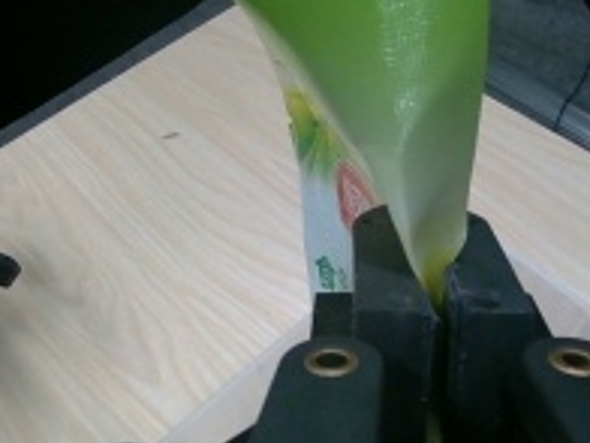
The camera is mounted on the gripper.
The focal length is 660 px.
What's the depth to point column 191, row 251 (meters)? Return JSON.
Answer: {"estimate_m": 0.507}
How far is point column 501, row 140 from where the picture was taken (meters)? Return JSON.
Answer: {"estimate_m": 0.527}
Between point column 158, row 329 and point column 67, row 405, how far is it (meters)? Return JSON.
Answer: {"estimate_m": 0.074}
